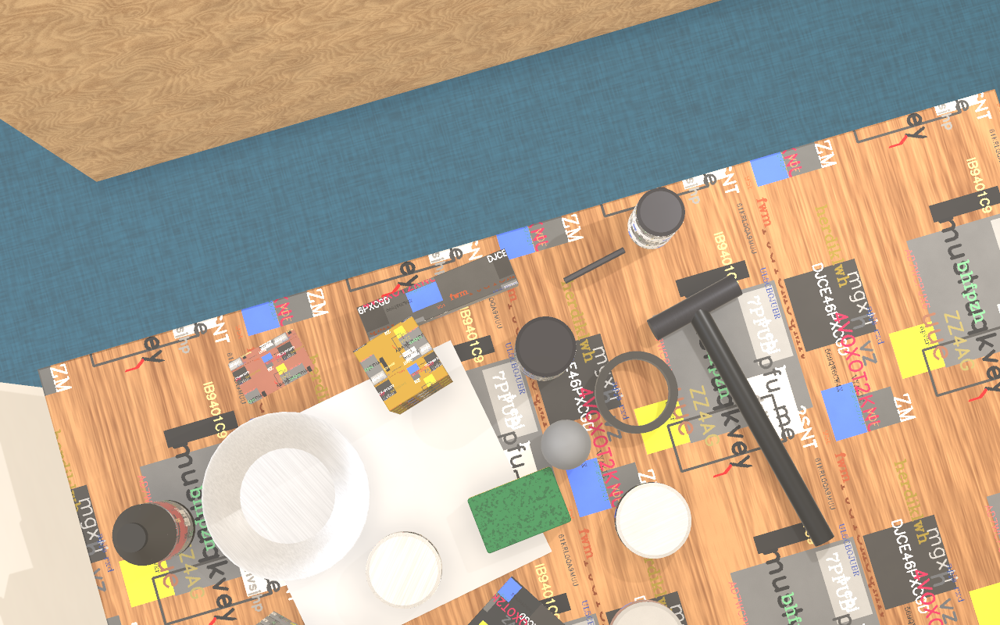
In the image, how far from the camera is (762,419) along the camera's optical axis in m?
2.005

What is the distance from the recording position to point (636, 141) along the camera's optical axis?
2817 millimetres

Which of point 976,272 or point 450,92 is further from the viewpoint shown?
point 450,92

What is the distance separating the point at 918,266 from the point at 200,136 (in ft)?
3.840

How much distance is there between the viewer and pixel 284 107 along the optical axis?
8.789 feet

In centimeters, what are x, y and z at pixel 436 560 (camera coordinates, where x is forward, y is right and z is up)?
(198.0, -7.1, -27.7)

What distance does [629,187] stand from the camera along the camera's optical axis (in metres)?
2.812

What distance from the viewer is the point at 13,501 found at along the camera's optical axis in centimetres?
205.1

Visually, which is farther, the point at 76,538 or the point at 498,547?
the point at 76,538

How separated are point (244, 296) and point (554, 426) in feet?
3.105

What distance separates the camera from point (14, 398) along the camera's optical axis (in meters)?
2.187

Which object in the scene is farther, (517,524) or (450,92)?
(450,92)

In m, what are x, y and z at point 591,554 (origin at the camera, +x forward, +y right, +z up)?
(2.018, 0.105, -0.275)

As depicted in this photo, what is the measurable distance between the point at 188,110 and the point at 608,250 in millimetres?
772

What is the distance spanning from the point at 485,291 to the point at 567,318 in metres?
0.106

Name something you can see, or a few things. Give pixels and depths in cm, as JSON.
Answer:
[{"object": "plate", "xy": [286, 496], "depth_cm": 201.6}, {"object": "bottle", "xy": [153, 532], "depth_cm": 185.3}]

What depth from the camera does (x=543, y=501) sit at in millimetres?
1993

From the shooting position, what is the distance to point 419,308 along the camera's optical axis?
78.73 inches
